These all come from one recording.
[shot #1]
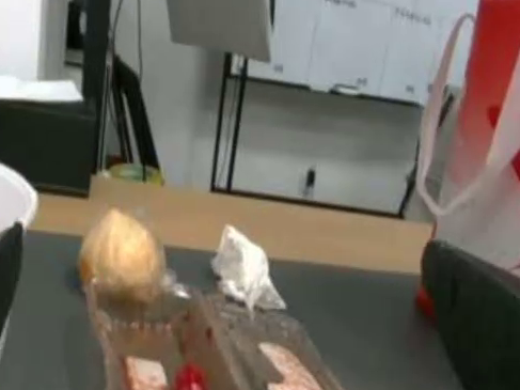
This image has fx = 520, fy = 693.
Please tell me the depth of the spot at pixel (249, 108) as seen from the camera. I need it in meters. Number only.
3.50
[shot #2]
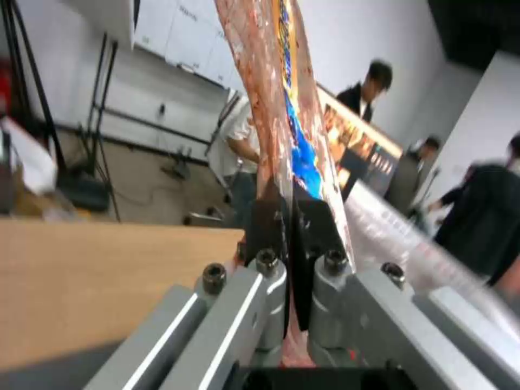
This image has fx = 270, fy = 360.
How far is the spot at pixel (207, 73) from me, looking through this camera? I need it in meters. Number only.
3.23
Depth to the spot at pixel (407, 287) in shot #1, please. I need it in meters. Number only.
0.67
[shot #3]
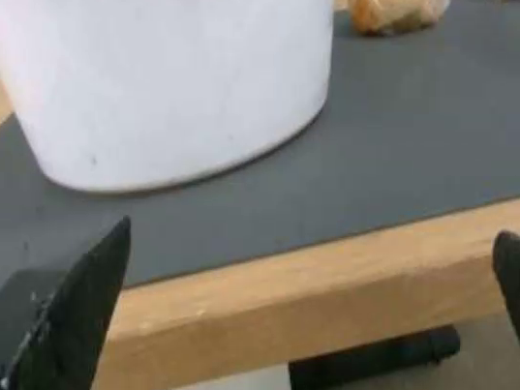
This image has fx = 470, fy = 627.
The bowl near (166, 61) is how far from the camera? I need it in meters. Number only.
0.21
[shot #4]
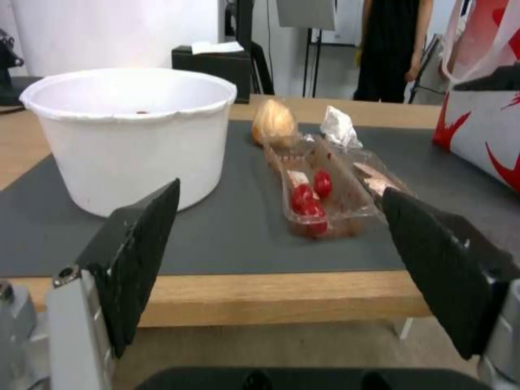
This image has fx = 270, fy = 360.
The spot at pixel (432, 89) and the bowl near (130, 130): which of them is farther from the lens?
spot at pixel (432, 89)
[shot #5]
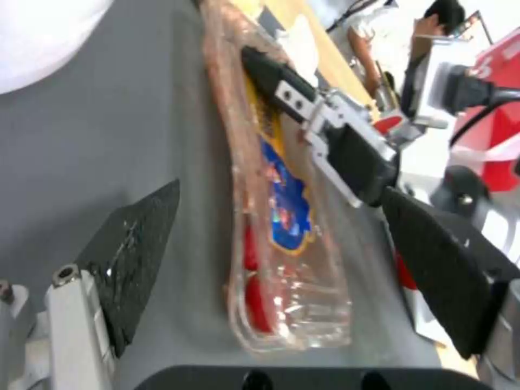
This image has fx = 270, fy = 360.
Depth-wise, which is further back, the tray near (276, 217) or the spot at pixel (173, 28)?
spot at pixel (173, 28)
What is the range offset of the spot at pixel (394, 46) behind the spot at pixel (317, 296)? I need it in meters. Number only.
1.80
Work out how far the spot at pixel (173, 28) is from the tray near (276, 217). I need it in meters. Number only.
0.14
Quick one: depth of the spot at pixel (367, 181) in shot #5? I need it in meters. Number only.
0.17
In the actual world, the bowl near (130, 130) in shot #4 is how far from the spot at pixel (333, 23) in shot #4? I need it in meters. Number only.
1.86
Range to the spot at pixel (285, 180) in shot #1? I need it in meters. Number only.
3.72
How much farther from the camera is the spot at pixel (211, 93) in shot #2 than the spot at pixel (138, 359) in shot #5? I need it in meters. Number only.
3.41
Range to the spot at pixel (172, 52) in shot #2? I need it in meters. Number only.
2.83
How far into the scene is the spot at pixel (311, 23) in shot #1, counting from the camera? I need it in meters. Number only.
3.36
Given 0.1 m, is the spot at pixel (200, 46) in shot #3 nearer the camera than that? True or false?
false
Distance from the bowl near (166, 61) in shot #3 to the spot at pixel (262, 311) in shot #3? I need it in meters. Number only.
0.10
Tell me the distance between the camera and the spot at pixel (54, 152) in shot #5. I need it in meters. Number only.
0.11
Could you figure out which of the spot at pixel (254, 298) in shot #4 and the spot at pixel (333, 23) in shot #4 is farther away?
spot at pixel (333, 23) in shot #4
